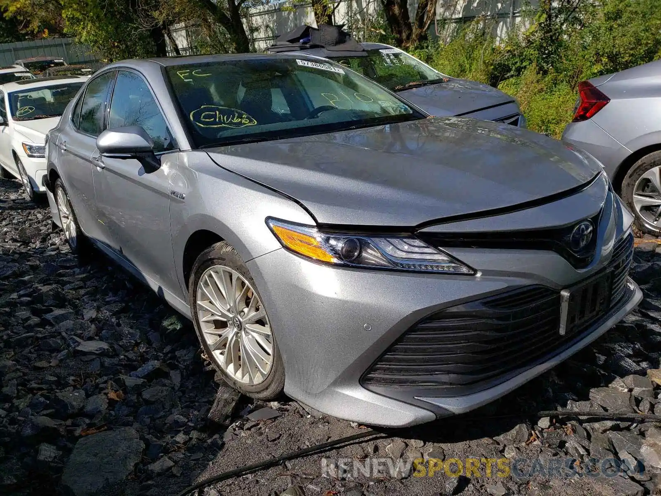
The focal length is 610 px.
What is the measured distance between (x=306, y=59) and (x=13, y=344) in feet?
8.89

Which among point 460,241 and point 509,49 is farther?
point 509,49

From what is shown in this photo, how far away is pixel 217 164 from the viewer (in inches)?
115

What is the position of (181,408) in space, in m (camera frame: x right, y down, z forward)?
(-0.76, 0.82, 3.12)

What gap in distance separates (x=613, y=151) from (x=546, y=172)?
8.30ft

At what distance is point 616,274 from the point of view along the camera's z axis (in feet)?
9.01

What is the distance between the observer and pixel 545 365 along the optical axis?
2.48 meters

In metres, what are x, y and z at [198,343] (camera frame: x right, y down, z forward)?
(-0.81, 0.59, 3.74)

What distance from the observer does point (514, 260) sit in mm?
2271

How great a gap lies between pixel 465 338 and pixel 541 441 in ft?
2.34

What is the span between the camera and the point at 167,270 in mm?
3430

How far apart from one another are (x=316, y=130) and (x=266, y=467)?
181cm

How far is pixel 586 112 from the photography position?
494 cm

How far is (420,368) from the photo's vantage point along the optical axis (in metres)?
2.33

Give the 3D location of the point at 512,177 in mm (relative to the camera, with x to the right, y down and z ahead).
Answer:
(764, -296, 2557)

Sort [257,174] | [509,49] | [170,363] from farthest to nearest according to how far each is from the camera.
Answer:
[509,49]
[170,363]
[257,174]

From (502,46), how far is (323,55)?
4.73m

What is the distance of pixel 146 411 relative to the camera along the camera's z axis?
312 cm

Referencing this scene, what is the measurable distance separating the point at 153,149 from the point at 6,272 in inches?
112

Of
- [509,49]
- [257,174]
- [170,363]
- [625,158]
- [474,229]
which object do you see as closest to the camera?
[474,229]

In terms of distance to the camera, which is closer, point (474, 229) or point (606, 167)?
point (474, 229)

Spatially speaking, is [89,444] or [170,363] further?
[170,363]

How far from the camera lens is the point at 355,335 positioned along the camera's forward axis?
2.29 meters
